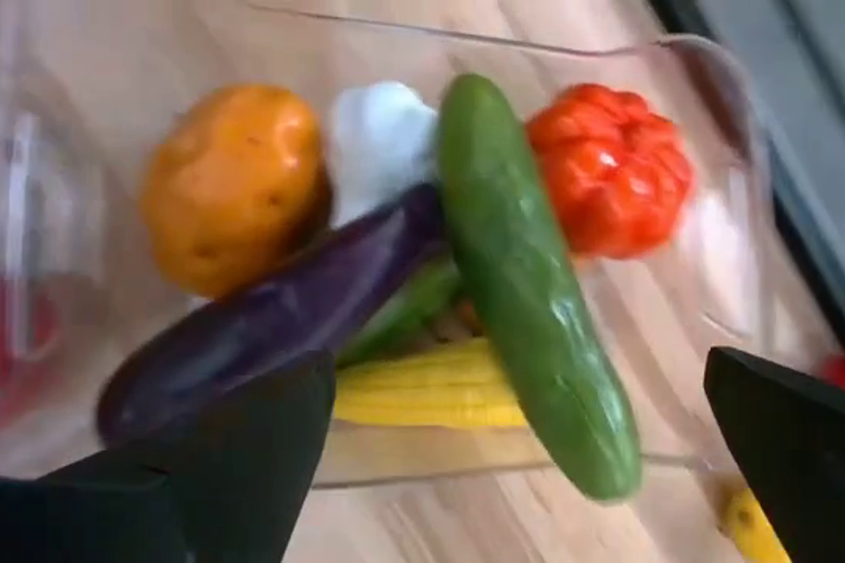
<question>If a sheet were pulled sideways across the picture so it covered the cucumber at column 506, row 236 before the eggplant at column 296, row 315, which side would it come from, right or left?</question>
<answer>right</answer>
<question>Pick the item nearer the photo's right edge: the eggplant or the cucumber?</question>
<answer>the cucumber</answer>
